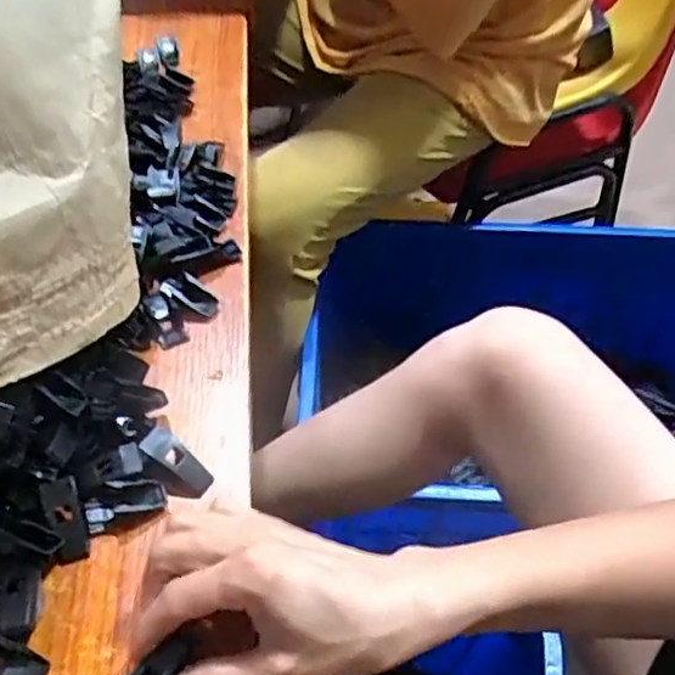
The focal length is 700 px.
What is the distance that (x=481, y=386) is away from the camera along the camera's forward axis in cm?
47.4

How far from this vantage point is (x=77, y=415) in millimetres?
365

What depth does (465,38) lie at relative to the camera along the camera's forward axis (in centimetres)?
80.3

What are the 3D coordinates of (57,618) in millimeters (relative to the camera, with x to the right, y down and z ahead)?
(-134, 135, 320)

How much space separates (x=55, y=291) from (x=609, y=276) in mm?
831

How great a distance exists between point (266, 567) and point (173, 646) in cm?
6.7

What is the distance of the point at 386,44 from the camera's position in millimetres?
844

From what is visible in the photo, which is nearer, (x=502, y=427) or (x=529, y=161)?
(x=502, y=427)

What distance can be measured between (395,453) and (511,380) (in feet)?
0.33

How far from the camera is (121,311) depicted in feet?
1.29

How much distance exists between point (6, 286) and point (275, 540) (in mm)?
170

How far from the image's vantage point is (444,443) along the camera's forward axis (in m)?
0.51

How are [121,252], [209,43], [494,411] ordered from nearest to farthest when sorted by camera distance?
[121,252] → [494,411] → [209,43]

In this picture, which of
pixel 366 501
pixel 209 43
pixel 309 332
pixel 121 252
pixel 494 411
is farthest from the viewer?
pixel 309 332

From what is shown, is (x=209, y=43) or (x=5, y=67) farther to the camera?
(x=209, y=43)

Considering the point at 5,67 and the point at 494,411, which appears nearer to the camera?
the point at 5,67

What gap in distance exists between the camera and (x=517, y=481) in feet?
1.59

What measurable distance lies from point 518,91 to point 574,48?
95 millimetres

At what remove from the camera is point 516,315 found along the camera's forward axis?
50.1 cm

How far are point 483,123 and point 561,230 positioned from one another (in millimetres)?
224

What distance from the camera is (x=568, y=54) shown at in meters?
0.89

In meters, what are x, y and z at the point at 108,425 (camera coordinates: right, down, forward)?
(-0.124, 0.048, 0.371)

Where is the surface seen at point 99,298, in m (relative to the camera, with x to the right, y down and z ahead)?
(-0.129, -0.021, 0.374)
